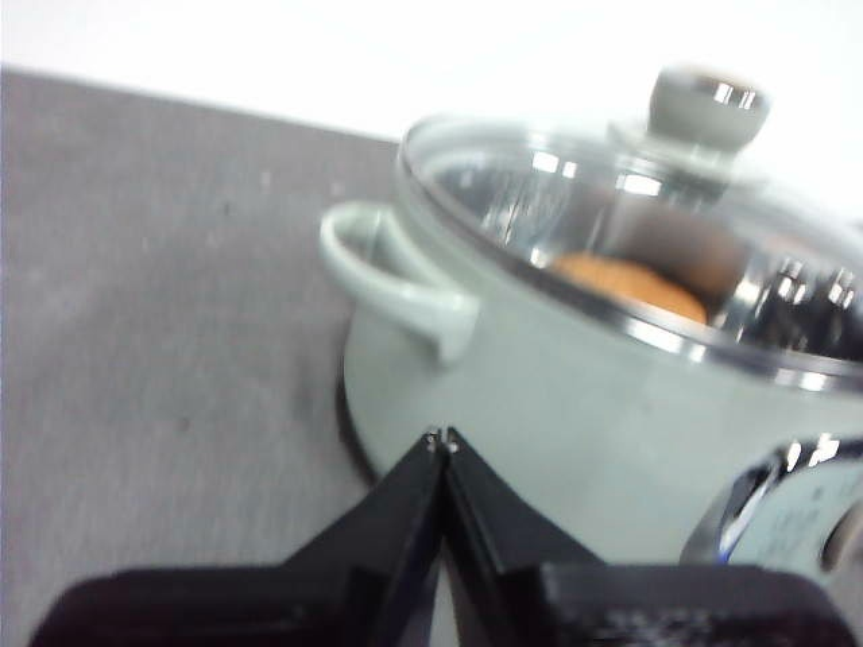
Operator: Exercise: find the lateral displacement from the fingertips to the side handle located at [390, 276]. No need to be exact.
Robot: Close to 2 cm to the left.
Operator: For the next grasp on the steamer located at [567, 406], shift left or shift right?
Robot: Right, I think.
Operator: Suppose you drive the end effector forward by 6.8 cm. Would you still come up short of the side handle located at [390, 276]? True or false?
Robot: True.
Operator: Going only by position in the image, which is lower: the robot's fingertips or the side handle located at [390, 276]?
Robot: In the image, the robot's fingertips appear lower than the side handle located at [390, 276].
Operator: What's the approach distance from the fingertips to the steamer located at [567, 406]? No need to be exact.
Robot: It's 5 cm.
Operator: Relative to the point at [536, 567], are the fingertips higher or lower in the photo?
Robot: The fingertips are higher in the photo.
